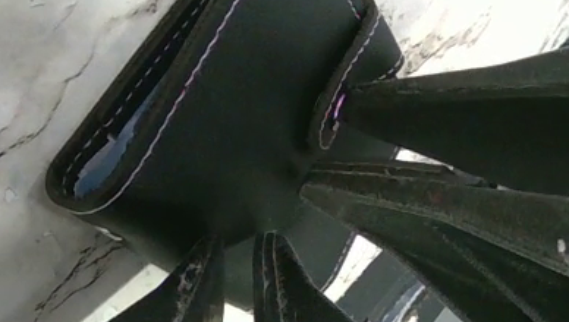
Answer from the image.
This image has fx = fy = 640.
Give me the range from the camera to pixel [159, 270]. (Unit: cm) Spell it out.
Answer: Fifteen centimetres
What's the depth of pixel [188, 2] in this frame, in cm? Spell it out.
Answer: Twelve centimetres
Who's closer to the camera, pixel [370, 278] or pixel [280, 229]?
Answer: Pixel [280, 229]
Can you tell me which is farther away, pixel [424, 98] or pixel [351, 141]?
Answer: Pixel [351, 141]
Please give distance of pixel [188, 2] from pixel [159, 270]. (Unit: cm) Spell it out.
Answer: Seven centimetres
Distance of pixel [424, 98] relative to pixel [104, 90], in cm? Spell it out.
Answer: Seven centimetres
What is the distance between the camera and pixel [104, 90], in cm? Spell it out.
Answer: Twelve centimetres
